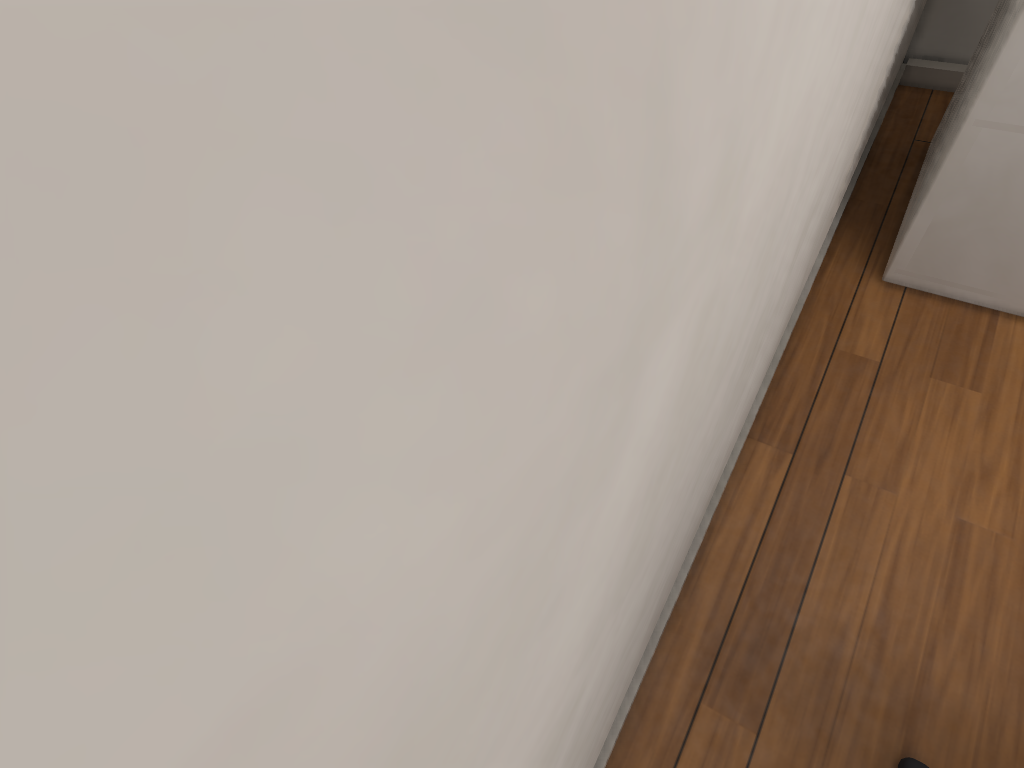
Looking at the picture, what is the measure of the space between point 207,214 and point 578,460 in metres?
0.213

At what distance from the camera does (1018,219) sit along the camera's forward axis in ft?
5.595

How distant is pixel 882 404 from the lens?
5.996ft

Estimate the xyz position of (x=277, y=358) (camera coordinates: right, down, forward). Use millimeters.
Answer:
(-36, -4, 91)

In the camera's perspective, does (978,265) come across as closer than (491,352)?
No

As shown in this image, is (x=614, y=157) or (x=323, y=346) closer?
(x=323, y=346)

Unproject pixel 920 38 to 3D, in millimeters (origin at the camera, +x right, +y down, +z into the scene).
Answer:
(1791, -1514, 2599)

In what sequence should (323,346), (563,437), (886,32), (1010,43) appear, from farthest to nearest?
(1010,43)
(886,32)
(563,437)
(323,346)

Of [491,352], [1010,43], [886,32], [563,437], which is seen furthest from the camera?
[1010,43]

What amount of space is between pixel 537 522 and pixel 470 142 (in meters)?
0.169

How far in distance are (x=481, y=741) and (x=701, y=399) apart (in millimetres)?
397

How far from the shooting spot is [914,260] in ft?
6.447

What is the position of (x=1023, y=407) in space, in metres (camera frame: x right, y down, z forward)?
(1.515, 0.070, 1.756)

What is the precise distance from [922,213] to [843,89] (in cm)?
141.7

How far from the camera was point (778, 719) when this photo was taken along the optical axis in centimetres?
141.2

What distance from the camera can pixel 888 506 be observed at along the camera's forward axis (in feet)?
5.422

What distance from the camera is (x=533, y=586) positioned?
10.96 inches

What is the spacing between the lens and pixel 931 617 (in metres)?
1.485

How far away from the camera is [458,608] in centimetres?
20.1

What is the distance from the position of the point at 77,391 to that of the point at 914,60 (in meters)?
3.468

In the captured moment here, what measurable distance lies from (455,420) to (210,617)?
0.226 ft

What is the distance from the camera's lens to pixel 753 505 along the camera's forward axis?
171.0 cm

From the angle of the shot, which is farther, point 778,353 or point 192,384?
point 778,353
